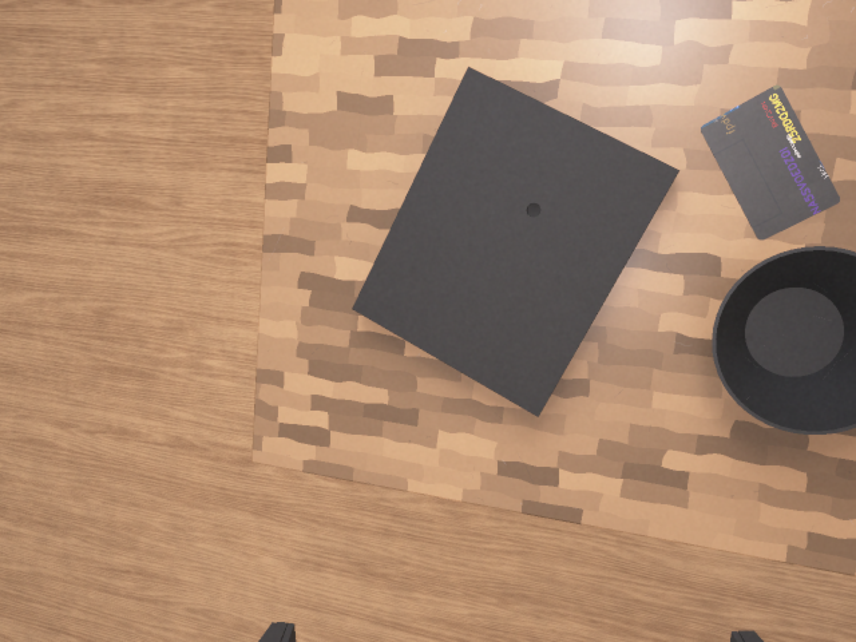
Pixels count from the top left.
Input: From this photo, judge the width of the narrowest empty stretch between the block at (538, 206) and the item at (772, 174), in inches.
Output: 1 inch
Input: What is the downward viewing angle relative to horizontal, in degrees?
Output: 72 degrees
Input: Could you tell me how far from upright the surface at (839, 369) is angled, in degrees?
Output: 31 degrees
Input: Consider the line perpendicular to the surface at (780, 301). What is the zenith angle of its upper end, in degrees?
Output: 0 degrees
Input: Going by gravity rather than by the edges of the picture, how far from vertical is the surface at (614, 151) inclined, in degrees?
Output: 90 degrees
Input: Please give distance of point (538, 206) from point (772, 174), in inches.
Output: 6 inches
